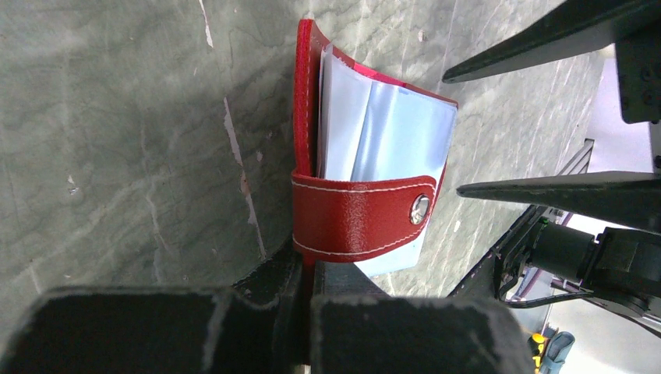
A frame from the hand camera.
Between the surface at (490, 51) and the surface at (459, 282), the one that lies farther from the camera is the surface at (459, 282).
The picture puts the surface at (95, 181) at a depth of 94 mm.
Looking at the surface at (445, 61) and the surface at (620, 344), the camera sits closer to the surface at (445, 61).
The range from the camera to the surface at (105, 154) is 94 mm.
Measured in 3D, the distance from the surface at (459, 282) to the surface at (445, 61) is 219 mm.
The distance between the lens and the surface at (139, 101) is 96 mm.
